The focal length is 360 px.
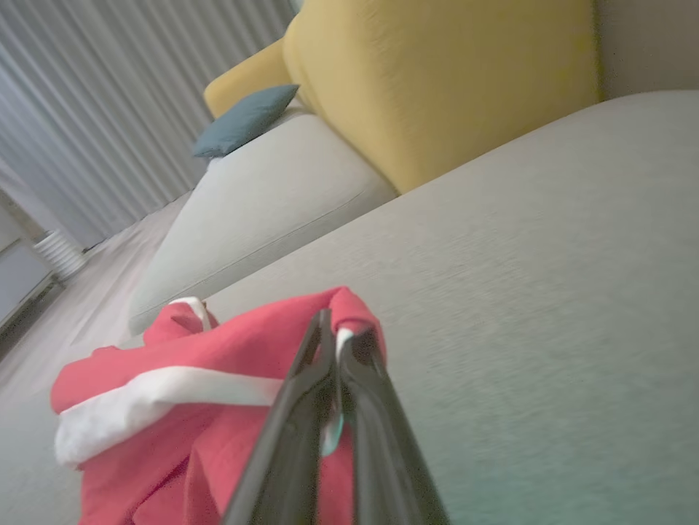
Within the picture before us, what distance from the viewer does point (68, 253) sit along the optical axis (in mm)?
2906

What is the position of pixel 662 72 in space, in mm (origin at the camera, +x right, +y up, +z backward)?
(382, 232, -455)

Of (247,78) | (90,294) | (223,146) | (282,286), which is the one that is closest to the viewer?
(282,286)

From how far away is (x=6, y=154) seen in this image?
10.296ft

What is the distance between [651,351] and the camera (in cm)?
16.7

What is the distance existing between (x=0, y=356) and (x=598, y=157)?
306.6cm

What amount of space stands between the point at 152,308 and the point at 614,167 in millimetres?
667

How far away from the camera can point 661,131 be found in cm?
31.4

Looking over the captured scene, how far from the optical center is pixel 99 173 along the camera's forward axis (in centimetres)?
334.4

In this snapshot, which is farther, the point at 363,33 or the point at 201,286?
the point at 201,286

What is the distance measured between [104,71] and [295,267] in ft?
12.152

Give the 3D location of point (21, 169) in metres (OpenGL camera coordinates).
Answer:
(-3.062, 0.876, -3.208)

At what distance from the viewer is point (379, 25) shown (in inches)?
18.08

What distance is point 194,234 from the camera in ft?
2.400

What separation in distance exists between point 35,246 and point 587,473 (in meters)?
3.638

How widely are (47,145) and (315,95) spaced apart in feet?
10.263

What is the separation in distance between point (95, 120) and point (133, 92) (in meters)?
0.441

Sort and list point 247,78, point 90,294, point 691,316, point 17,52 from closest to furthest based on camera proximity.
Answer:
point 691,316 < point 90,294 < point 247,78 < point 17,52

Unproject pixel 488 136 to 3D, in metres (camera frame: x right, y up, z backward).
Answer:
(0.194, 0.175, -0.524)

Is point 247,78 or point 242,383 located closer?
point 242,383

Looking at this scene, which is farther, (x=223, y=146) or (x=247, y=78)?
(x=247, y=78)

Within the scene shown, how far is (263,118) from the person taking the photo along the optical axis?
62.80 inches

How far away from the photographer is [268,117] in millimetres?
1608
